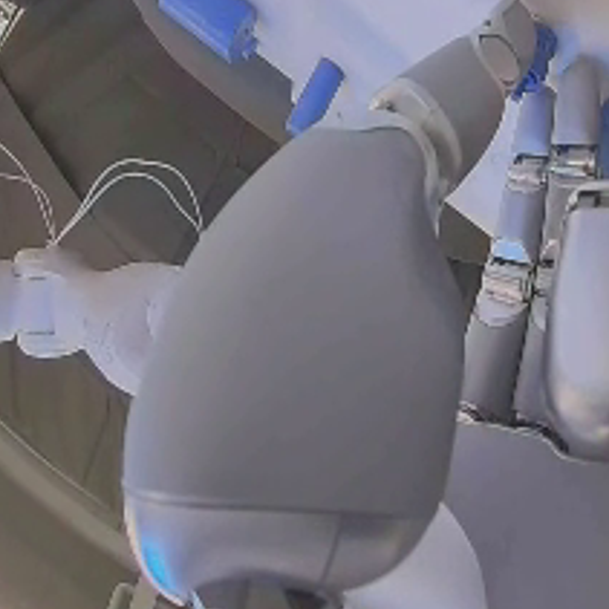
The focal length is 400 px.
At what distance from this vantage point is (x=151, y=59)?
131.8 centimetres

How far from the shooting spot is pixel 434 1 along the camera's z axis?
0.11 m

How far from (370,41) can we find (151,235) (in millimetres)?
1224

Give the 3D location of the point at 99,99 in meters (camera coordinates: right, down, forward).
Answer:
(-0.774, -0.528, 1.284)

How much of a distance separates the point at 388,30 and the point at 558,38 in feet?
0.25

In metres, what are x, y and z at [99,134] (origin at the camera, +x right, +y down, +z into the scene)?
(-0.741, -0.421, 1.268)

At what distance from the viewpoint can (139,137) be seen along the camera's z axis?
51.25 inches

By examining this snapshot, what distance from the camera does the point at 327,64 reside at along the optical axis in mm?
184

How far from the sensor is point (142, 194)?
1.27 metres

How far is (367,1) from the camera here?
0.439ft

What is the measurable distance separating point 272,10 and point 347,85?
2.39 inches

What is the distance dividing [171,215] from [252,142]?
12.93 inches

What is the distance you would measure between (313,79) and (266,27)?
0.266ft

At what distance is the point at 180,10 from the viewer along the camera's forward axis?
8.82 inches

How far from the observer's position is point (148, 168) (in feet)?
4.14

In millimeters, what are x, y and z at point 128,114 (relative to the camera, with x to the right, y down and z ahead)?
(-661, -499, 1313)

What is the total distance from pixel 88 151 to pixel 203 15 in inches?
49.38

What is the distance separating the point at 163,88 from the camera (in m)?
1.33
